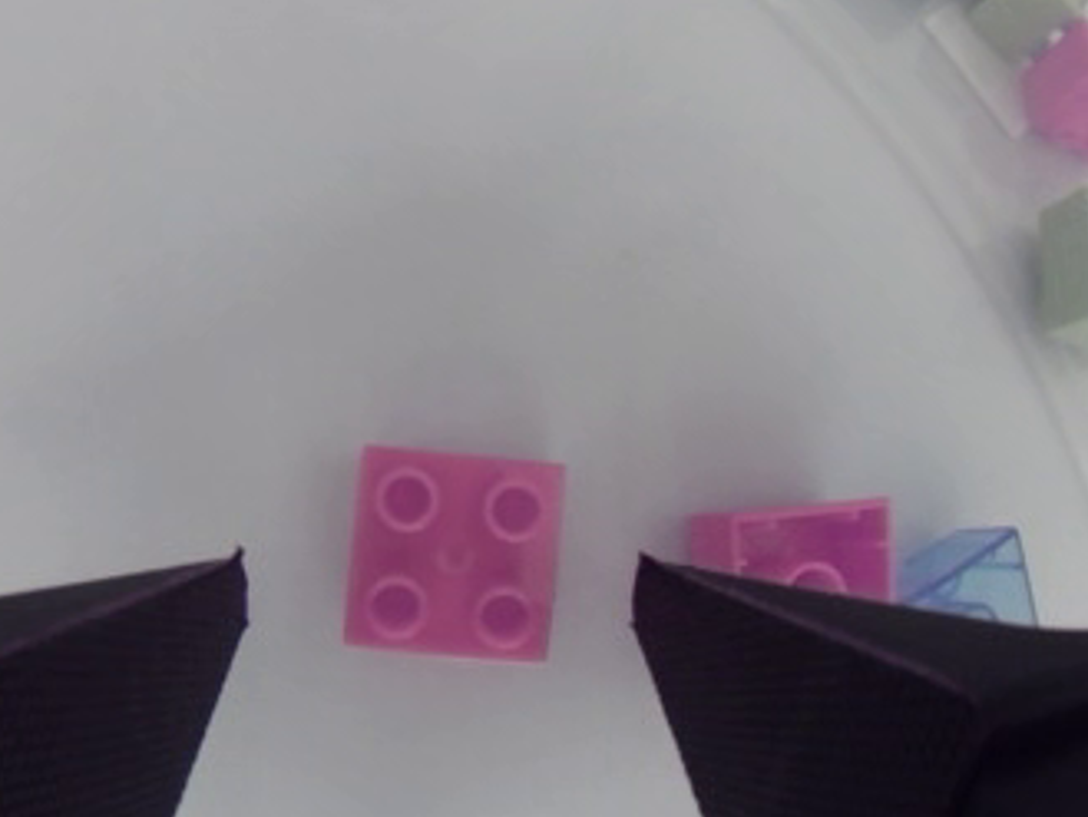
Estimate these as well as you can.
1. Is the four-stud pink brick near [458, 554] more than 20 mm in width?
yes
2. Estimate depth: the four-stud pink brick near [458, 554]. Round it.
Approximately 11 cm.
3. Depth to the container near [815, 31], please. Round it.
Its depth is about 15 cm.
